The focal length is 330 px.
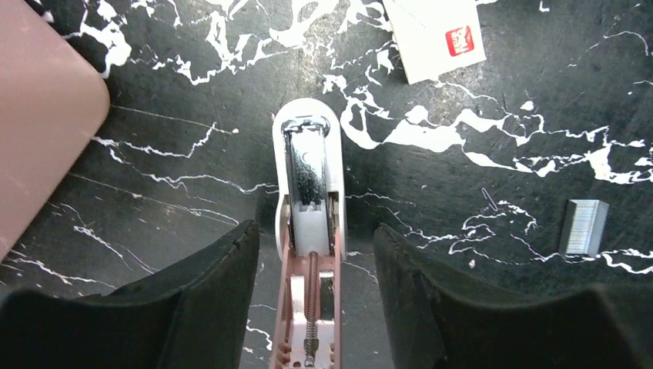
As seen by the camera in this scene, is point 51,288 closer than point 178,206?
No

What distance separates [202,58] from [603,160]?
170 mm

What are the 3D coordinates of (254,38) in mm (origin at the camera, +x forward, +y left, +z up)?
(132, 26, 60)

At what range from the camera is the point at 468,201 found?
14.5 cm

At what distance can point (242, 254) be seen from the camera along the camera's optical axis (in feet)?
0.381

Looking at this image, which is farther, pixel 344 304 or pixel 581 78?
pixel 344 304

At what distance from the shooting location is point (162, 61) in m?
0.138

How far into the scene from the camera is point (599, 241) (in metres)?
0.145

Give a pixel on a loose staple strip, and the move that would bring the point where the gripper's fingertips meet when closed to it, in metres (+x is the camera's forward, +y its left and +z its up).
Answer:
(583, 227), offset (-0.006, -0.117, 0.000)

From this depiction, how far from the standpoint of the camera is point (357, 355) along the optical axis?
17.3 cm

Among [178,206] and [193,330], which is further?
[178,206]

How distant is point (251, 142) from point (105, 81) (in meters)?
0.068

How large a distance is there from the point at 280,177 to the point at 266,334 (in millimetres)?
91

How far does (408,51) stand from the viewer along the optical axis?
0.363 feet

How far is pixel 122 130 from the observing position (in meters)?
0.148

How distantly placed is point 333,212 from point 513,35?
0.097m

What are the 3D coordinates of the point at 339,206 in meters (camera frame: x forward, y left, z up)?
(0.136, -0.008, -0.008)

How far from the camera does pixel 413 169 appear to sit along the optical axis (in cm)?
14.3
